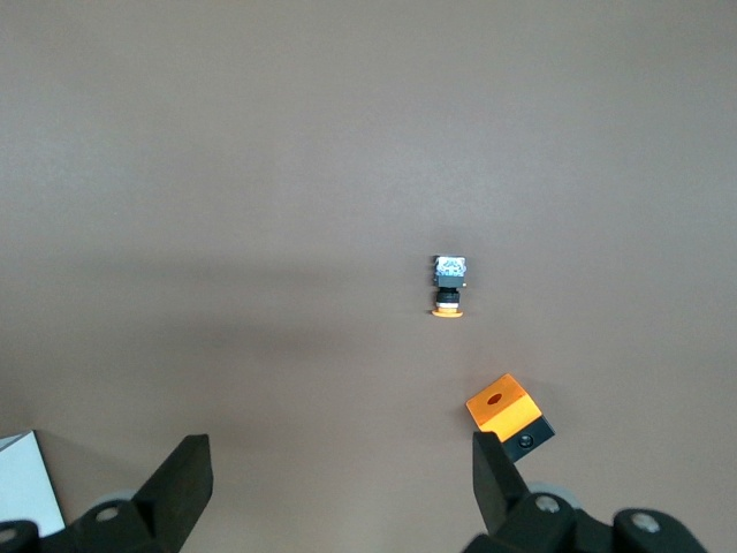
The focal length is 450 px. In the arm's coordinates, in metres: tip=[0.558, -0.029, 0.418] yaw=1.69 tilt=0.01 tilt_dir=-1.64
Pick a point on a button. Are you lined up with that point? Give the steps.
Button: pixel (449, 287)
Spot straight below the gripper: (362, 287)
Offset right in the picture: about 0.110 m
Offset up in the picture: about 0.002 m
Picture right, in the arm's axes = (cos(yaw), sin(yaw)) = (cos(1.69), sin(1.69)) = (-0.119, 0.993)
Picture up, in the arm's axes = (-sin(yaw), cos(yaw)) = (-0.993, -0.119)
Move = offset right * picture right + offset up * picture up = 0.110 * (-0.119, 0.993) + 0.002 * (-0.993, -0.119) = (-0.015, 0.109) m
Goal = tip + move = (0.558, -0.029) + (-0.015, 0.109) = (0.543, 0.080) m
Length of the move = sqrt((-0.015)^2 + 0.109^2) = 0.110 m
Lined up (within 0.02 m)? 0.110 >= 0.02, so no
